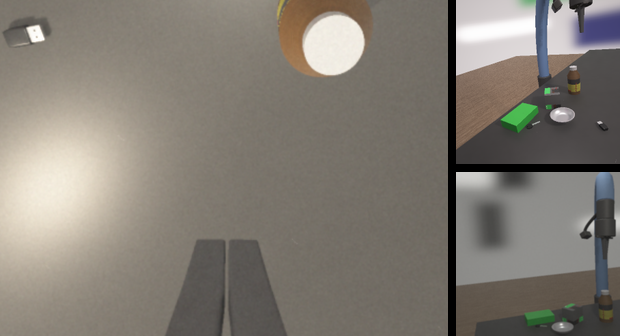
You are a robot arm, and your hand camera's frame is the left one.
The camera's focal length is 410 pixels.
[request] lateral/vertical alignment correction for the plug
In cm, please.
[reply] left 17.0 cm / up 0.3 cm
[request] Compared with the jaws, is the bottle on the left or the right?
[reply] right
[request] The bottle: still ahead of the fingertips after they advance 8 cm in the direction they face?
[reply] yes
